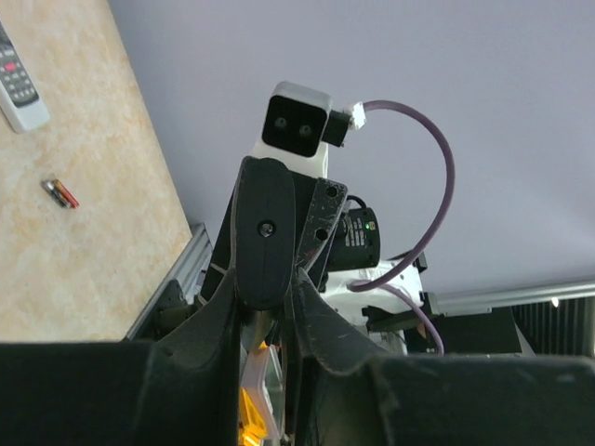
Q1. Need depth of point column 74, row 336 from the camera.
(a) 4 inches (b) 6 inches (c) 11 inches (d) 18 inches
A1. d

Q2. depth from camera for point column 592, row 152
(a) 61 inches (b) 31 inches (c) 16 inches (d) 119 inches
A2. b

Q3. How do point column 355, row 83 and point column 560, row 298 compare, which is closer to the camera?
(a) point column 560, row 298 (b) point column 355, row 83
A3. b

Q4. Depth reading at point column 456, row 123?
(a) 31 inches (b) 7 inches (c) 66 inches (d) 14 inches
A4. a

Q5. How far from the camera would you say point column 246, row 99 is?
(a) 31 inches (b) 20 inches
A5. a

